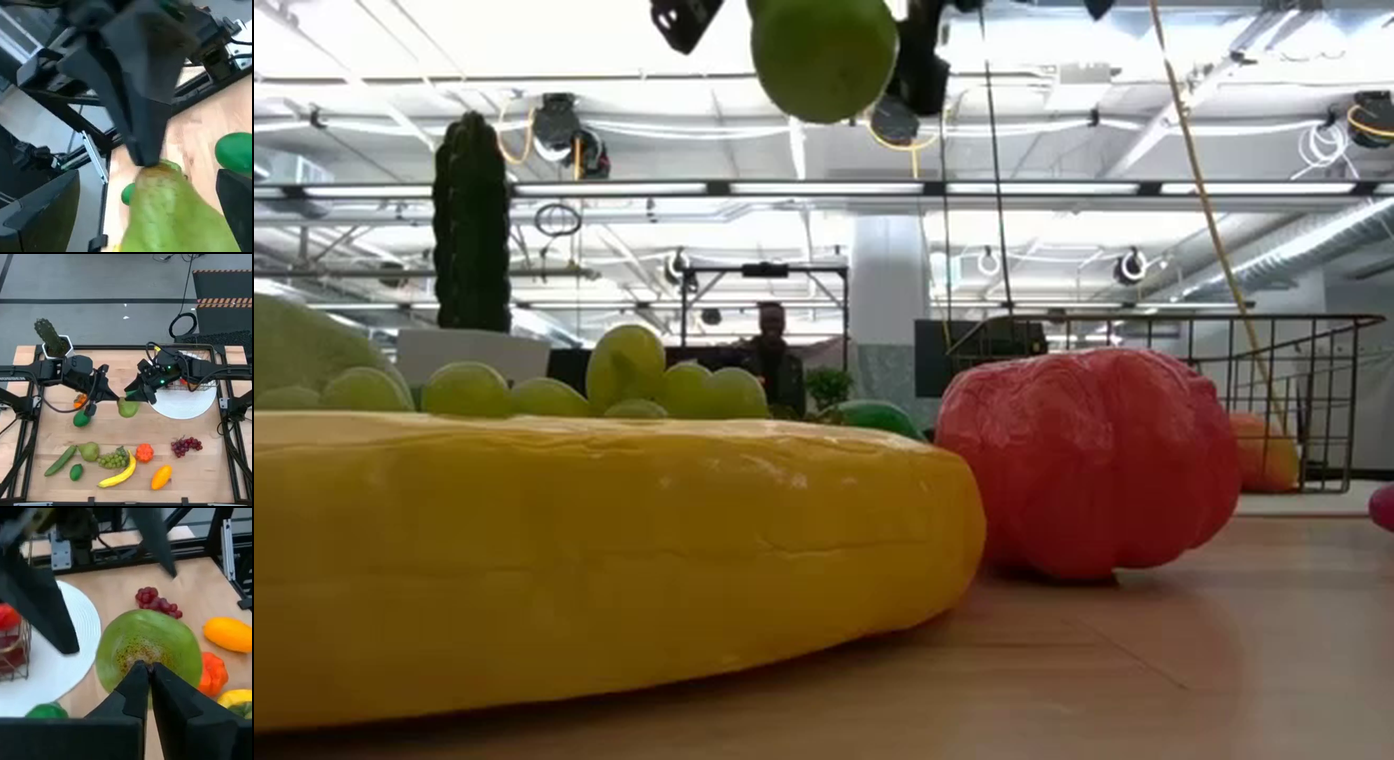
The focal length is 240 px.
Gripper needs to face the pear near column 184, row 222. What's the shift across and up/down? Reply in plain English.
Answer:
Aiming the tool tip at the pear near column 184, row 222 without moving forward requires 0.02 meters to the right and 0.03 meters down.
